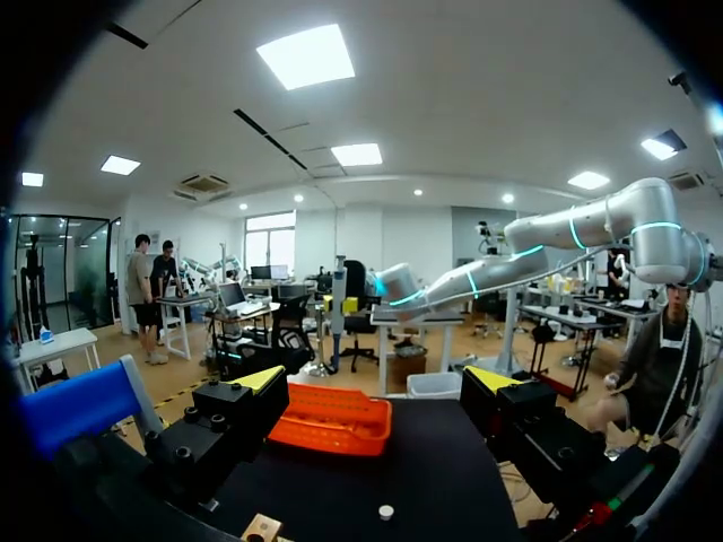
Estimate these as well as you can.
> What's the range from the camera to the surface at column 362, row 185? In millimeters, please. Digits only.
3959
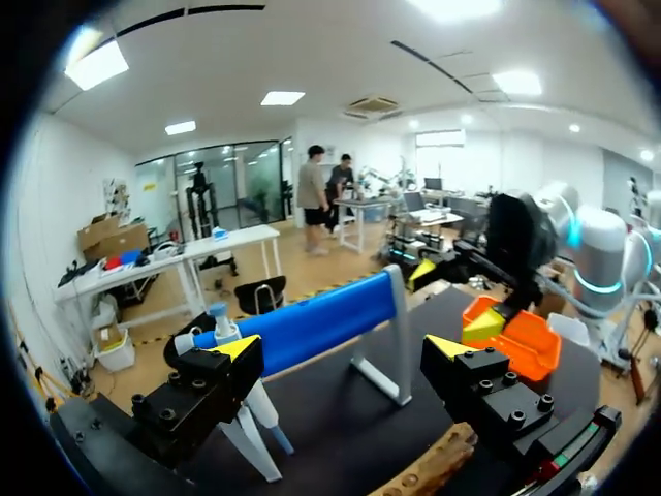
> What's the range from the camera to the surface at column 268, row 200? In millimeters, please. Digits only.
5561
